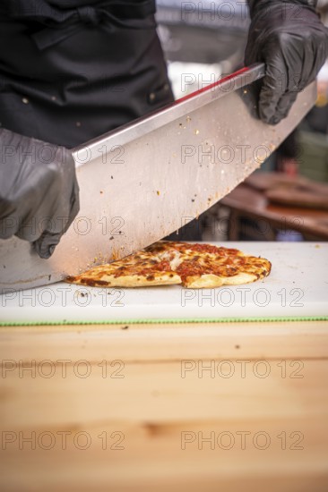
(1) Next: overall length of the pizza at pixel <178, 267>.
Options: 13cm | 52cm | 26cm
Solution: 26cm
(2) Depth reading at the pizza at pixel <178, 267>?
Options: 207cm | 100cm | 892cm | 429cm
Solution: 100cm
